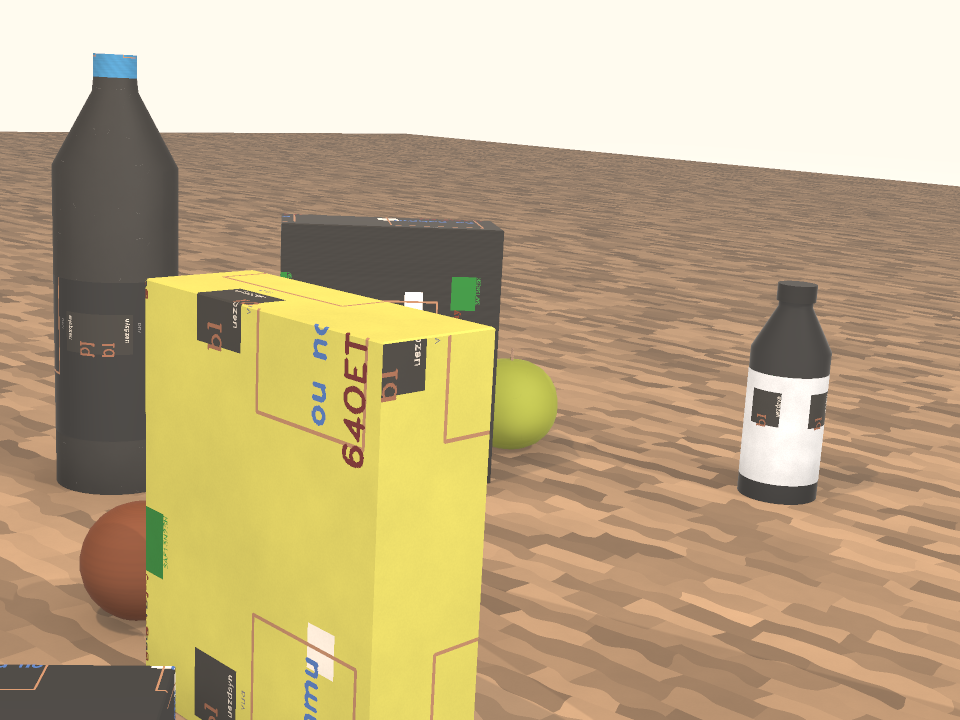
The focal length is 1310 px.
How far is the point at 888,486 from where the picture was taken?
1071mm

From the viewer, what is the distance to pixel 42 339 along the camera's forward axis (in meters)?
1.453

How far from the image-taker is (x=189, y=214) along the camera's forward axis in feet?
8.893

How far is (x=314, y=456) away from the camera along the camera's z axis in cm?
53.4

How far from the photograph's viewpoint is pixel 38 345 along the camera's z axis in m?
1.422

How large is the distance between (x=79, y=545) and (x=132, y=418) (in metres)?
0.122

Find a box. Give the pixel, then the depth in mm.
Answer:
(313, 500), 537 mm

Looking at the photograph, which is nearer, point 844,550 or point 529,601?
point 529,601

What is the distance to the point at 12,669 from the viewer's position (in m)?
0.526

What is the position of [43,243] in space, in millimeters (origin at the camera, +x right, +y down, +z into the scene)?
(-727, -194, 2187)

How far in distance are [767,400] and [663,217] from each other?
87.10 inches

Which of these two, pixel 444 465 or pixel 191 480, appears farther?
pixel 191 480

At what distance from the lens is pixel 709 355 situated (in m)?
1.558

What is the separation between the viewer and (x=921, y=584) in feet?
2.815

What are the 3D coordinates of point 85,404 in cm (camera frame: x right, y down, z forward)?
(-28.1, 3.2, 93.6)

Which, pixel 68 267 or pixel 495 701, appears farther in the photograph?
pixel 68 267

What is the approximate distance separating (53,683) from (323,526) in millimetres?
121

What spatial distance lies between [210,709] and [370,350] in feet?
0.716
